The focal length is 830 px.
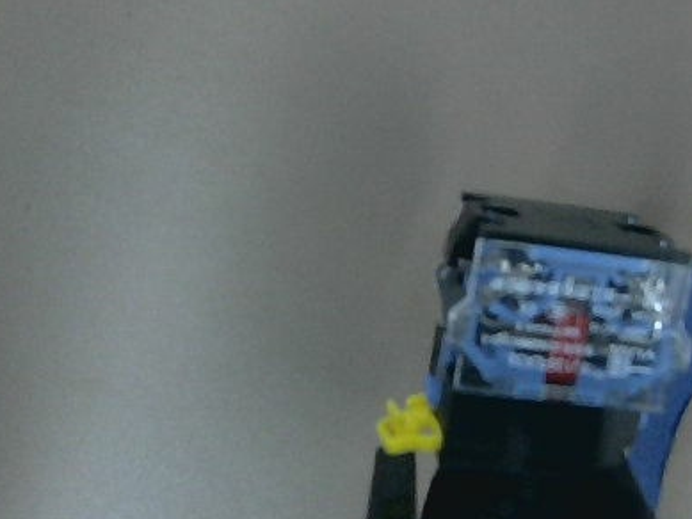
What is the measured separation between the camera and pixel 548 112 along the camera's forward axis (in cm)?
18.9

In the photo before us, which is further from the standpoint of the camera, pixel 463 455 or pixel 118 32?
pixel 118 32

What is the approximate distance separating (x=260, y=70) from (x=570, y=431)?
0.117 metres

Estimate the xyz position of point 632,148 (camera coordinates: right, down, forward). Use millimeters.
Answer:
(67, -26, 186)

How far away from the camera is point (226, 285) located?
0.205 meters

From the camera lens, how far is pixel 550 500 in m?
0.130

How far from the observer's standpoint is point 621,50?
0.607ft

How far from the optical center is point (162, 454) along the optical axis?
8.30 inches

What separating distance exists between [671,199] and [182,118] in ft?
0.389

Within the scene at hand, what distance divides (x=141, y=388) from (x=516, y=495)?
0.363ft

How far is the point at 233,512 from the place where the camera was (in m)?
0.208

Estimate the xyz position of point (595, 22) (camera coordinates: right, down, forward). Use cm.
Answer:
(5.8, -5.5, 18.6)

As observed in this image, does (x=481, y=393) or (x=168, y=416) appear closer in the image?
(x=481, y=393)

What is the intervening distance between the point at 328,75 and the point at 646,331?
0.106 m

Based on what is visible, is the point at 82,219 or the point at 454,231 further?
the point at 82,219

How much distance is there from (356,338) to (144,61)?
0.279 feet

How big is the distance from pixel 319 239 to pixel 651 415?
8.8 centimetres

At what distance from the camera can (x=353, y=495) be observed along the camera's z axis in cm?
20.3

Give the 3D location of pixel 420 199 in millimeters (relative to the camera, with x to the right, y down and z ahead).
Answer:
(18, -14, 196)

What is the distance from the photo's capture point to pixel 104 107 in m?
0.208

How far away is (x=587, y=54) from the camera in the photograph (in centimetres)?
18.6
